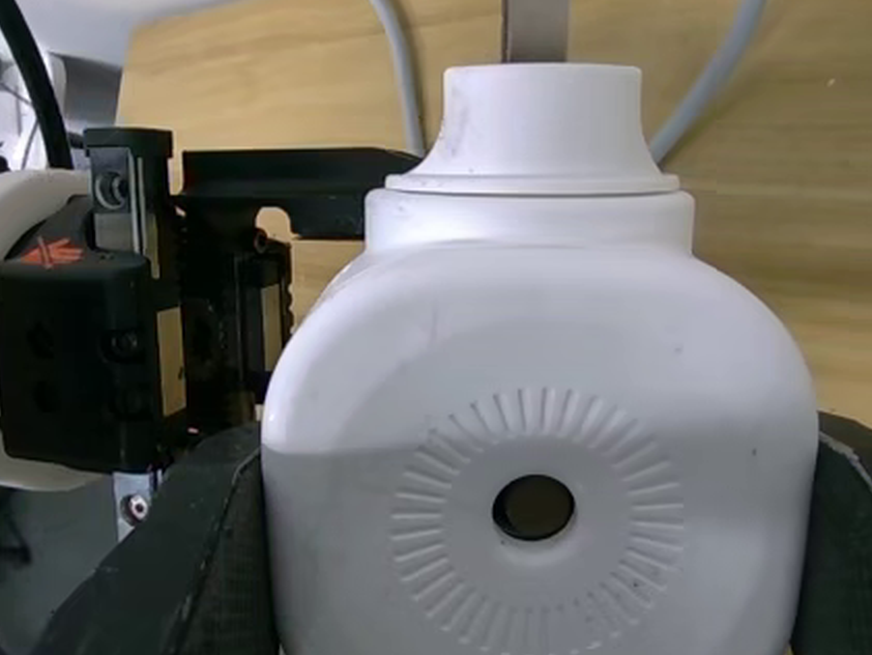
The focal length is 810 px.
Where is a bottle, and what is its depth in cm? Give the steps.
Position in the image: (541, 432)
Edges: (266, 412), (815, 412)
Apparent size = 815 − 266 = 549 px
Physical size ≈ 5.4 cm
Distance from the camera = focal length × physical size / apparent size = 810 × 5.4 / 549 = 8.0 cm
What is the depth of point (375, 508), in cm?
8.0
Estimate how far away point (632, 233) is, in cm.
8.0
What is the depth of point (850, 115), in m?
0.206
